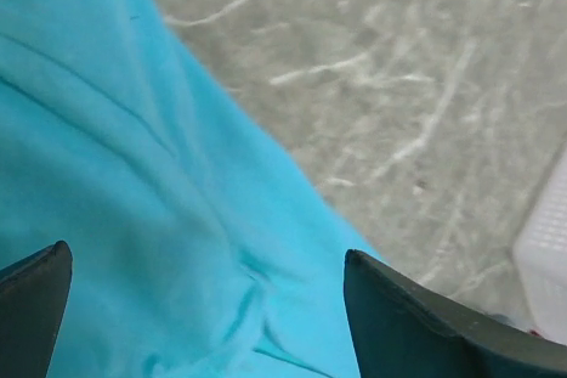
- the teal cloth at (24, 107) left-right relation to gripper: Left.
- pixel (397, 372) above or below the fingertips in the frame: Below.
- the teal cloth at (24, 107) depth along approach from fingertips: 42 millimetres.
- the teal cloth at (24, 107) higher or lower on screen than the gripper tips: Higher.
